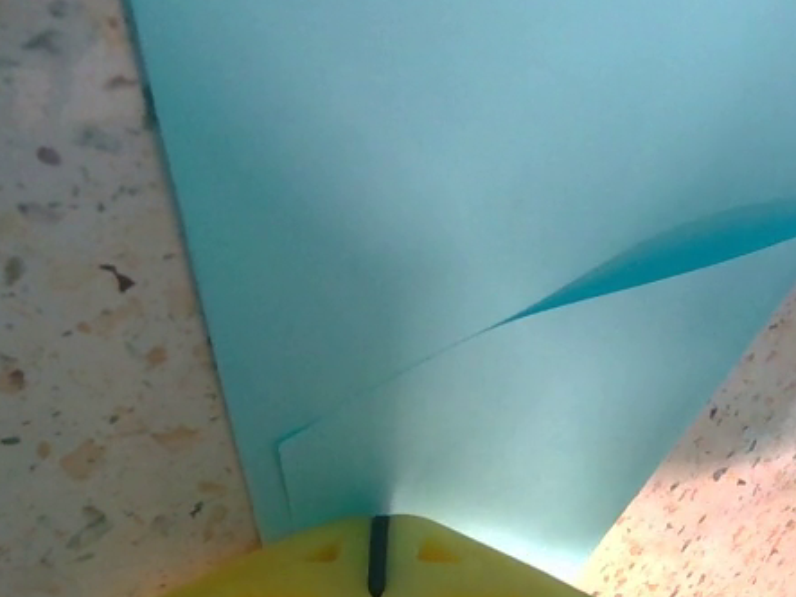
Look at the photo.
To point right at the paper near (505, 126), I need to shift 0.6 inches to the right and 2.1 inches up.
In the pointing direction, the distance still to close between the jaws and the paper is 0.5 inches.
